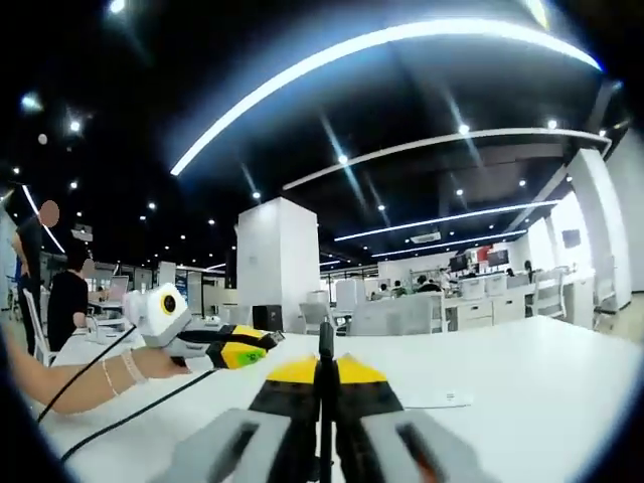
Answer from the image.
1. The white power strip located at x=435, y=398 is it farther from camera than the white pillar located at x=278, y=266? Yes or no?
No
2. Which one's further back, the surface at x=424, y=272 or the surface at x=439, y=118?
The surface at x=424, y=272
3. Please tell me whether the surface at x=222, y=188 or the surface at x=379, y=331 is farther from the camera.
The surface at x=222, y=188
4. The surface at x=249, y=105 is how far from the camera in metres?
~1.39 meters
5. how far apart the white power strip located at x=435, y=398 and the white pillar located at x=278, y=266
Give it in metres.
~2.87 meters
